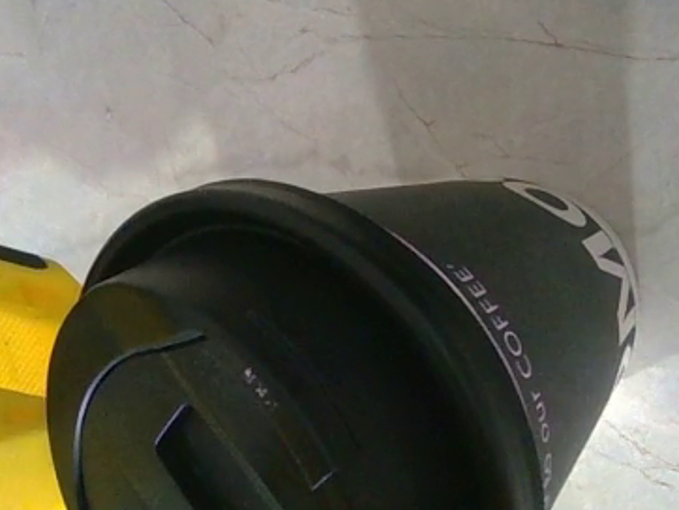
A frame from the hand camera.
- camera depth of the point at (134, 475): 99 mm
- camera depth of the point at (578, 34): 179 mm
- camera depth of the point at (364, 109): 217 mm
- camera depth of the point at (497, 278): 115 mm
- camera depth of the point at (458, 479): 94 mm
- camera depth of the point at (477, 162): 200 mm
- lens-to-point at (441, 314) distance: 97 mm
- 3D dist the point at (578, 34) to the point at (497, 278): 90 mm
